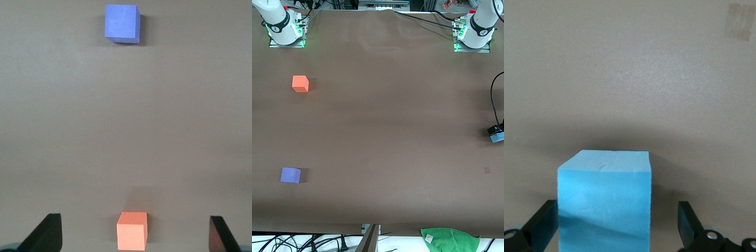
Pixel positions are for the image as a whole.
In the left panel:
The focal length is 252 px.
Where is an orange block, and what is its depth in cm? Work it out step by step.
Position in the image: (132, 230)
Edges: (116, 230), (147, 230)
Span in the image = 147 - 116 = 31 px
Actual span ~ 7.0 cm
Depth = focal length * actual span / span in the image = 252 * 7.0 / 31 = 56.9 cm
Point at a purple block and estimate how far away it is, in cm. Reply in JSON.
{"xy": [121, 23], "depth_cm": 47.8}
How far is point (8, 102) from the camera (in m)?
0.586
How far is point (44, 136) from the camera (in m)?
0.594
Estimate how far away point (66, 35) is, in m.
0.551
